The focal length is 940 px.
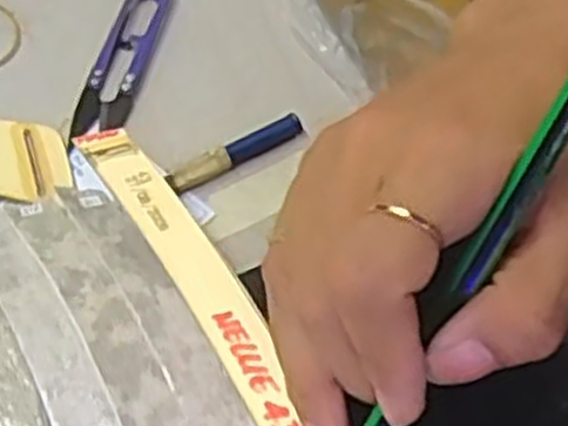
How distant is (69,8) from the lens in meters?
0.419

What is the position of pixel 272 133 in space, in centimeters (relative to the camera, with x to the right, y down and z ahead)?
(-0.5, -3.3, 38.8)

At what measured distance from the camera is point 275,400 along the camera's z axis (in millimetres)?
280

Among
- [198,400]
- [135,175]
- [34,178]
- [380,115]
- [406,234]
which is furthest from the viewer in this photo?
[34,178]

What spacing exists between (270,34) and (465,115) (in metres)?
0.197

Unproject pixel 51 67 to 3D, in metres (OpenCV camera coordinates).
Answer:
(-0.102, -0.063, 0.398)

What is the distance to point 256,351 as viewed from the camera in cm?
28.7

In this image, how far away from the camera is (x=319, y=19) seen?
0.435m

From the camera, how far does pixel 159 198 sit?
312 millimetres

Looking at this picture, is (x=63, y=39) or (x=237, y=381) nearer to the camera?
(x=237, y=381)

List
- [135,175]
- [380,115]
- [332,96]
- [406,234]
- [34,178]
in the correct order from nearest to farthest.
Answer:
1. [406,234]
2. [380,115]
3. [135,175]
4. [34,178]
5. [332,96]

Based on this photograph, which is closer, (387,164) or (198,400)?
(387,164)

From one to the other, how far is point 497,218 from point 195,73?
0.202 metres

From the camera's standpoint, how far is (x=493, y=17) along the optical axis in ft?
0.967

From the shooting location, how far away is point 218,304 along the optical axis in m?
0.295

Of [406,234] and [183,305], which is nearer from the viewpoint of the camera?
[406,234]

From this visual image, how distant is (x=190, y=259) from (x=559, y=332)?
0.391 feet

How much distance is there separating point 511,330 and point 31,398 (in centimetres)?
13.5

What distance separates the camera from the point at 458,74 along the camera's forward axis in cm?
26.8

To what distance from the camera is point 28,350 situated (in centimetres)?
27.9

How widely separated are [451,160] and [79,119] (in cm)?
20.4

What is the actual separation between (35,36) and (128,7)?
4.4 cm

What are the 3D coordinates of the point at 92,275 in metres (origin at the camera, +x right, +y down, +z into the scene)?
(-0.062, 0.020, 0.299)
